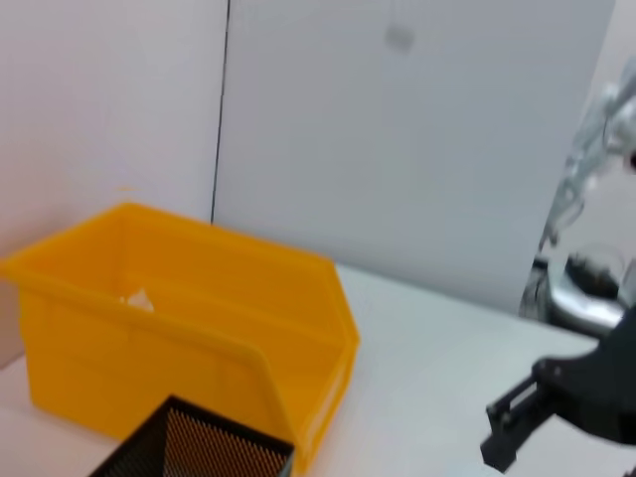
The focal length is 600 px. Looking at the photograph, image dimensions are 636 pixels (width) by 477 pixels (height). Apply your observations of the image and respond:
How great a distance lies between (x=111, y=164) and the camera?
541 mm

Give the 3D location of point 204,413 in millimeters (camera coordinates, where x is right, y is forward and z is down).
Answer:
(-54, 305, 87)

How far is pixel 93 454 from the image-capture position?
0.411 meters

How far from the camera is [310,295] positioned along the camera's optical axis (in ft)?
1.536

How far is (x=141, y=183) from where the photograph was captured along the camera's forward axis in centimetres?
59.8

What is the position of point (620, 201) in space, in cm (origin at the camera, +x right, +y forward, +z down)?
(117.6, 232.8, -15.2)

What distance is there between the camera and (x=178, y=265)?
1.591 ft

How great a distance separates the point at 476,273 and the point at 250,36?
382 mm

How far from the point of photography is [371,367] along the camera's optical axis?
1.777 feet

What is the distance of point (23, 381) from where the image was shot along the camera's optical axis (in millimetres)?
466

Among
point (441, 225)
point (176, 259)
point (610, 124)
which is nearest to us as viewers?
point (176, 259)

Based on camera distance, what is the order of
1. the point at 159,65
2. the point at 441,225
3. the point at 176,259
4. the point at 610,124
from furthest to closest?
1. the point at 610,124
2. the point at 441,225
3. the point at 159,65
4. the point at 176,259

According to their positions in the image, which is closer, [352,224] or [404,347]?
[404,347]

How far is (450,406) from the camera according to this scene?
507 millimetres

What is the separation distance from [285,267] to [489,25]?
0.346 m

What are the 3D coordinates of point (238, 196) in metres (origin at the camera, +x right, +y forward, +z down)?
(-0.093, 0.769, -0.057)

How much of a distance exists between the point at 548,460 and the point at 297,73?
465mm

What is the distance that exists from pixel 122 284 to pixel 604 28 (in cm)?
51.4

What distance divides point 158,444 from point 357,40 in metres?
0.487

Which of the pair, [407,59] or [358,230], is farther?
[358,230]

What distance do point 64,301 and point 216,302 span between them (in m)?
0.134

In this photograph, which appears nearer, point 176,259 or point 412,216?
point 176,259

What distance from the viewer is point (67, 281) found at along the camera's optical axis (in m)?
0.434
